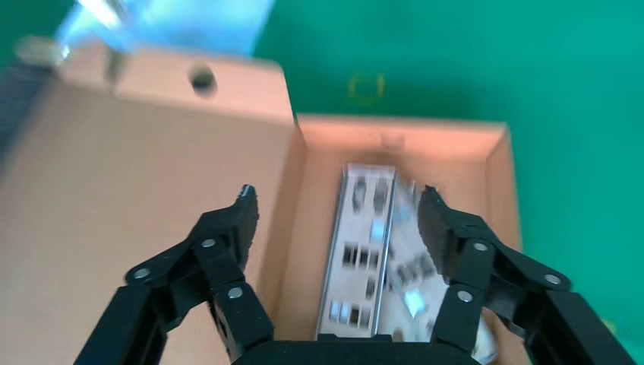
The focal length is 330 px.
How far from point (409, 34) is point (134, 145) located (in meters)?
0.289

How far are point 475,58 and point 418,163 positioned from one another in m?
0.131

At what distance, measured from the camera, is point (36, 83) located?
0.505m

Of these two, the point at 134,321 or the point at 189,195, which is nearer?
the point at 134,321

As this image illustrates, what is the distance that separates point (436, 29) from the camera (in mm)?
348

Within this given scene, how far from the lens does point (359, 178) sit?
288 millimetres

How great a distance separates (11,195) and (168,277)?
9.63 inches

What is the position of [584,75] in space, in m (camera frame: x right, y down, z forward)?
(0.244, -0.104, 0.306)

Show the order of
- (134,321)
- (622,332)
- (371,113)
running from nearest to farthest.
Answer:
(134,321)
(622,332)
(371,113)

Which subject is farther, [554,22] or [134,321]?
[554,22]

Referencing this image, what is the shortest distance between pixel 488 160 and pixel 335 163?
0.440ft

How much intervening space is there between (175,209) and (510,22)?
1.214 feet

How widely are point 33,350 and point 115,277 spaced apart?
63 mm

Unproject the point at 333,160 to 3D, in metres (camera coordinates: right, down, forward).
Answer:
(0.010, -0.025, 0.310)

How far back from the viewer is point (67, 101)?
10.94 inches

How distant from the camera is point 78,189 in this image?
255 mm

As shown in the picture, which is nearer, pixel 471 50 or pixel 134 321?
pixel 134 321

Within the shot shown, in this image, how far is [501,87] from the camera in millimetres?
313

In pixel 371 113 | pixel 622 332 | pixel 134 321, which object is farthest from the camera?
pixel 371 113

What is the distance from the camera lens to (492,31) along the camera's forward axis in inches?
13.29

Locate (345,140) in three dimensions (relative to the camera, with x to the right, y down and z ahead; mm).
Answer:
(20, -42, 299)

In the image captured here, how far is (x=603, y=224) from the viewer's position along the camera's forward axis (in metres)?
0.258

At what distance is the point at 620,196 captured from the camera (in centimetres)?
26.4
